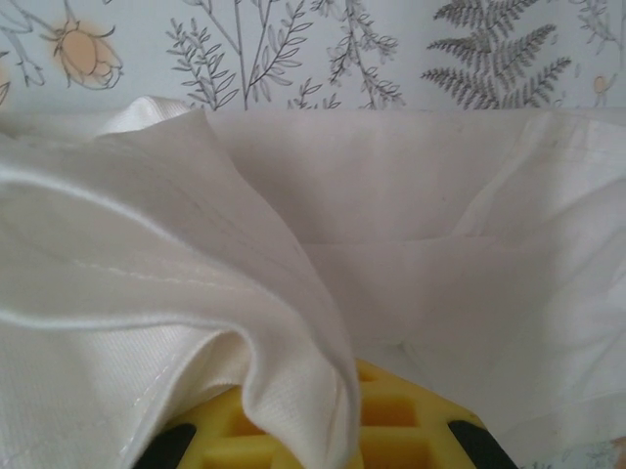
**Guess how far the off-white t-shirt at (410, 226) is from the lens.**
177 mm

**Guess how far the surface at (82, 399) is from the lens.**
74 mm

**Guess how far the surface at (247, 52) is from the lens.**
140 mm

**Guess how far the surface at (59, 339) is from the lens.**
75 mm

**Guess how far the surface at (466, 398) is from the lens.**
211 mm

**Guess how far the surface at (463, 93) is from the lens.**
176 mm

